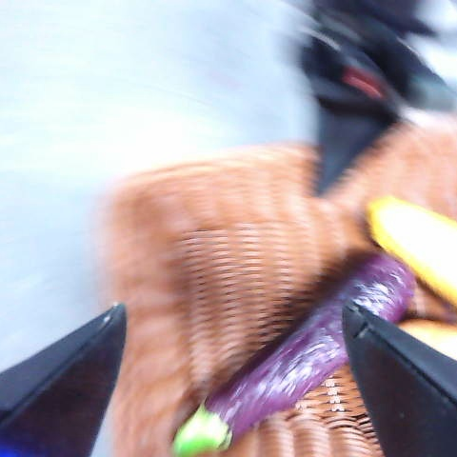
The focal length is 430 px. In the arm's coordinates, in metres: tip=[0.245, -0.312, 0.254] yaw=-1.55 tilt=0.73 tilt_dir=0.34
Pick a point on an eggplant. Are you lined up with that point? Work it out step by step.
Eggplant: at (313, 353)
Going straight down, the gripper lands at: (295, 344)
Error right in the image: about 0.010 m
Error up in the image: about -0.005 m
Image right, in the arm's axes = (cos(yaw), sin(yaw)) = (cos(-1.55), sin(-1.55)) = (0.021, -1.000)
Image up, in the arm's axes = (-sin(yaw), cos(yaw)) = (1.000, 0.021)
Move = error right * image right + error up * image up = 0.010 * (0.021, -1.000) + (-0.005) * (1.000, 0.021) = (-0.005, -0.010) m
New position = tip + move = (0.245, -0.312) + (-0.005, -0.010) = (0.240, -0.322) m
Distance to move = sqrt((-0.005)^2 + (-0.010)^2) = 0.011 m
Lined up (within 0.02 m)? 0.011 < 0.02, so yes
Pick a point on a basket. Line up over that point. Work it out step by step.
Basket: at (209, 248)
Going straight down, the gripper lands at: (295, 344)
Error right in the image: about -0.054 m
Error up in the image: about 0.063 m
Image right, in the arm's axes = (cos(yaw), sin(yaw)) = (cos(-1.55), sin(-1.55)) = (0.021, -1.000)
Image up, in the arm's axes = (-sin(yaw), cos(yaw)) = (1.000, 0.021)
Move = error right * image right + error up * image up = -0.054 * (0.021, -1.000) + 0.063 * (1.000, 0.021) = (0.062, 0.055) m
New position = tip + move = (0.245, -0.312) + (0.062, 0.055) = (0.307, -0.257) m
Distance to move = sqrt(0.062^2 + 0.055^2) = 0.083 m
Lined up to begin with (within 0.02 m)? 0.083 >= 0.02, so no
